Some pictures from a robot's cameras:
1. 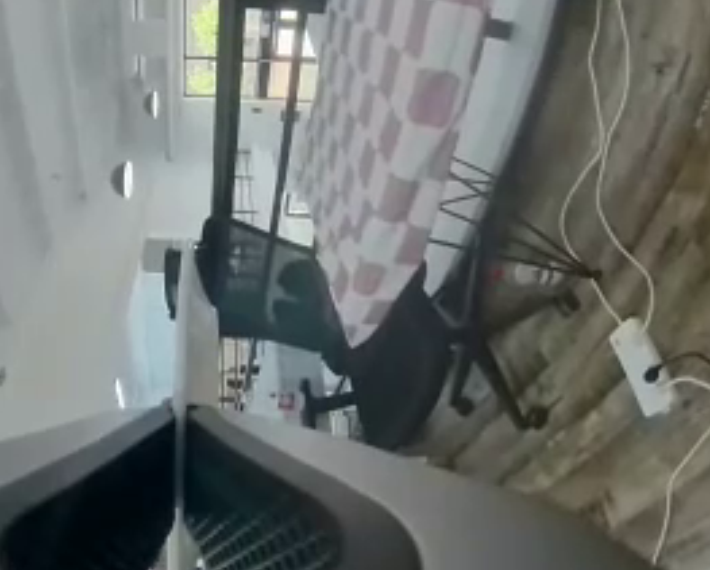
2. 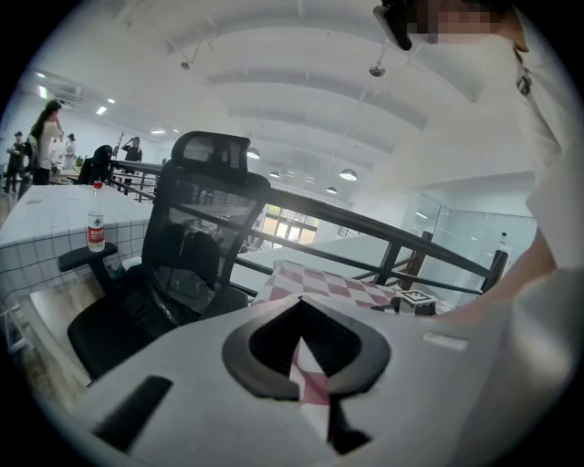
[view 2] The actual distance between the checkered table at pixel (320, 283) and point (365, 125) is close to 4274 millimeters.
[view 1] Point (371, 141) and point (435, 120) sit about 182 millimeters from each other.
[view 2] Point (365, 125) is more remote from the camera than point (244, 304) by 2612 millimeters.
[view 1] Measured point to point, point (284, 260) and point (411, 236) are 719 millimeters apart.
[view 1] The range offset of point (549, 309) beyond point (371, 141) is 584 millimeters.
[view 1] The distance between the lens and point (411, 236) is 776 millimeters.
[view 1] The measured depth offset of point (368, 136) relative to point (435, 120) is 162 millimeters.
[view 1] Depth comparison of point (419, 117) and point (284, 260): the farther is point (284, 260).
